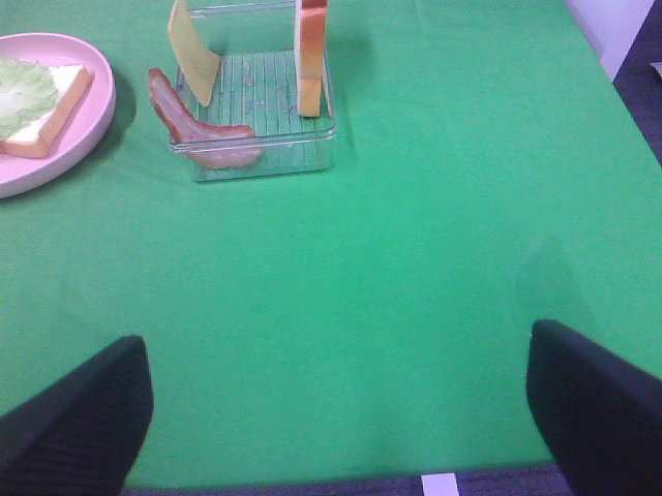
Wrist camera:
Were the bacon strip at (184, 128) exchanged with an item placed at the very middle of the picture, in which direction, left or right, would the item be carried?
left
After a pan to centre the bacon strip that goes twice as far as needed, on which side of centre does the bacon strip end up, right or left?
right
